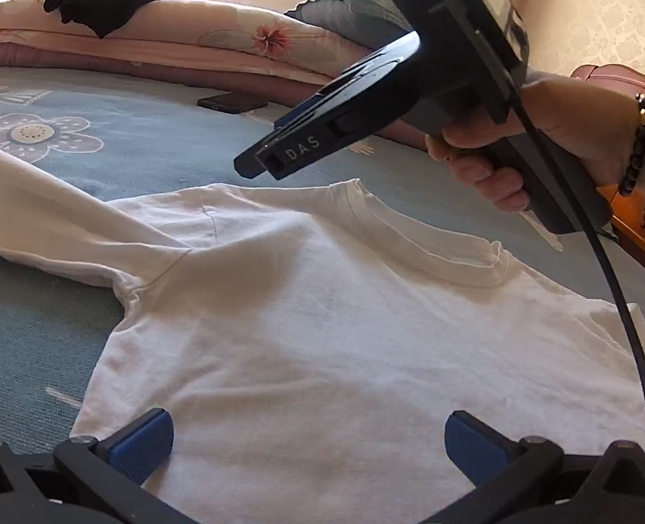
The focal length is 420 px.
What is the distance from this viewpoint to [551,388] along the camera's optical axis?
25.4 centimetres

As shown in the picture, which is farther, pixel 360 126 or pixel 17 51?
pixel 17 51

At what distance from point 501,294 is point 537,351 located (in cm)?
7.5

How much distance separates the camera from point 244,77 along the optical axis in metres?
0.796

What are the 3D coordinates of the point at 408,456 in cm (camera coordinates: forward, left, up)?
(16.7, -3.9, -8.5)

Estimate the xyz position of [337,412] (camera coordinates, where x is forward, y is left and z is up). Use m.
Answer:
(0.176, -0.007, -0.066)

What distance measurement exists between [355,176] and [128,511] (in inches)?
19.37

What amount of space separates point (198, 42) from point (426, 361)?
795mm

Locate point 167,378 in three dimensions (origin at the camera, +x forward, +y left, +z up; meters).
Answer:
(0.157, 0.063, -0.047)

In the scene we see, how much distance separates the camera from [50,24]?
0.635 metres

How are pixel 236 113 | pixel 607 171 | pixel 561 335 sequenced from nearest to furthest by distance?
pixel 607 171, pixel 561 335, pixel 236 113

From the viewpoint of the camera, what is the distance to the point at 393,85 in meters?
0.167

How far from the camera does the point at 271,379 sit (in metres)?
0.179

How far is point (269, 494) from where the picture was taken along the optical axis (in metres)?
0.132

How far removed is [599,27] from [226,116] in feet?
6.075

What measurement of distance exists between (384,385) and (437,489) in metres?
0.061

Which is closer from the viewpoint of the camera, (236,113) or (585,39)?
(236,113)

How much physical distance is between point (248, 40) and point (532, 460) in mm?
868

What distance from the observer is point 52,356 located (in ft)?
0.482

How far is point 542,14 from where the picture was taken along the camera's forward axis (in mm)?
1825

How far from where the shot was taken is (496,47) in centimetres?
14.2

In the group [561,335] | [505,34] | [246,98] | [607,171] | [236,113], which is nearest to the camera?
[505,34]

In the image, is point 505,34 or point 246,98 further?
point 246,98
